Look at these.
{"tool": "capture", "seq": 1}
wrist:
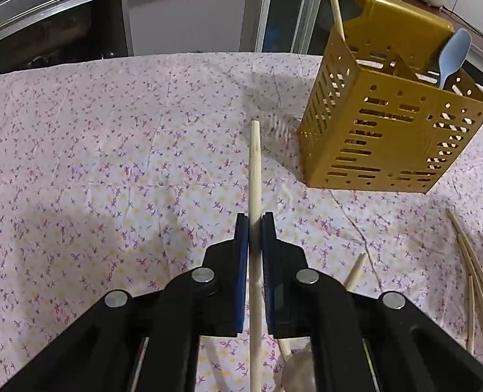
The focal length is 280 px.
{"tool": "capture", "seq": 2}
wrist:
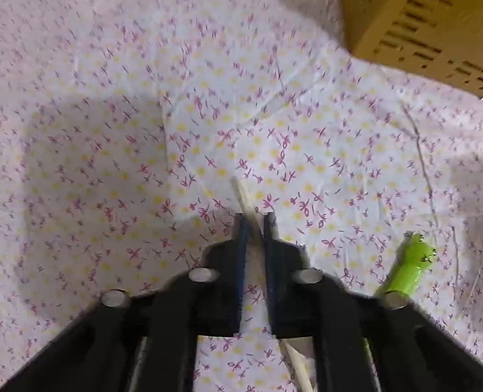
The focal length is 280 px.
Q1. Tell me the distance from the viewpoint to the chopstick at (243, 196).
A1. 15.0 cm

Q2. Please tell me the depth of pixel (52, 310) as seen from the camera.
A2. 13.2 cm

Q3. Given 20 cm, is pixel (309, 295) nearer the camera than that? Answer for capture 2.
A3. Yes

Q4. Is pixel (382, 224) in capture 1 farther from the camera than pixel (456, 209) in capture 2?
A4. Yes

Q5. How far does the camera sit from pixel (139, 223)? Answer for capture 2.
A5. 14.4 cm

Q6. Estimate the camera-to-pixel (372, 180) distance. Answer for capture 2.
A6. 15.6 cm

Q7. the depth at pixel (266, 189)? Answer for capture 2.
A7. 15.1 cm

